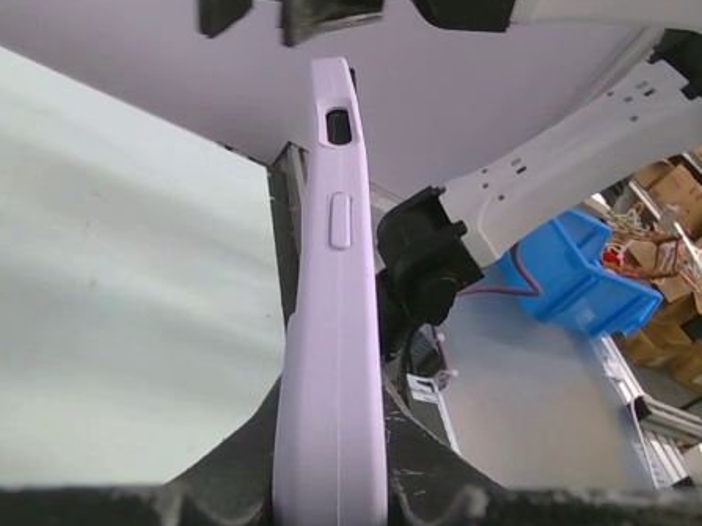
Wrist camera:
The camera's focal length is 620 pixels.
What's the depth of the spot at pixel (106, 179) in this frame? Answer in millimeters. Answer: 535 mm
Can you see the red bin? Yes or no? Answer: no
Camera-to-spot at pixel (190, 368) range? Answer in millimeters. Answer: 438 mm
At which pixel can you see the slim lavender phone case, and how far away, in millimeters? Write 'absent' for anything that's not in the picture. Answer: (335, 306), 87 mm
